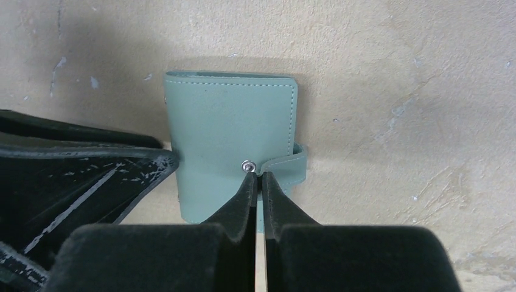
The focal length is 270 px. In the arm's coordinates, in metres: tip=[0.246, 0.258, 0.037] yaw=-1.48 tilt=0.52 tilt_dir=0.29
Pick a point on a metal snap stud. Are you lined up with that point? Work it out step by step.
Metal snap stud: pixel (247, 164)
Going straight down, the gripper lands at: (265, 157)
Offset right in the image ≈ -0.008 m
Offset up in the image ≈ 0.005 m (as if seen from straight overhead; perspective puts the point's pixel below the landing spot)
Image right, in the arm's axes = (cos(yaw), sin(yaw)) = (cos(-1.48), sin(-1.48)) = (0.091, -0.996)
Image up, in the arm's axes = (-sin(yaw), cos(yaw)) = (0.996, 0.091)
Move = offset right × image right + offset up × image up = -0.008 × (0.091, -0.996) + 0.005 × (0.996, 0.091) = (0.004, 0.008) m
Goal = tip + move = (0.246, 0.258) + (0.004, 0.008) = (0.250, 0.266) m
Length of the move = √(0.004² + 0.008²) = 0.009 m
Lined up (within 0.02 m)? 0.009 < 0.02, so yes
